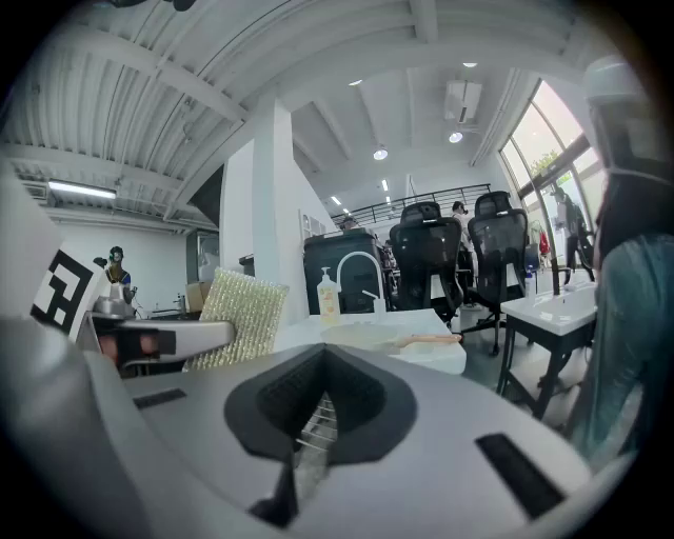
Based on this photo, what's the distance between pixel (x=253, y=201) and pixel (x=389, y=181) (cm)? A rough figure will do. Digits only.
601

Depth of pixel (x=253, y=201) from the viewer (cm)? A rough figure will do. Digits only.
92

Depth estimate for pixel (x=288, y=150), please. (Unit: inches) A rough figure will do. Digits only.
40

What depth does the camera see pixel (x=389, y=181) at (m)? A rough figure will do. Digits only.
5.44

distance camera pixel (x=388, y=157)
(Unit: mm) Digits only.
4892

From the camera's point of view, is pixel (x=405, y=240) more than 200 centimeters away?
No

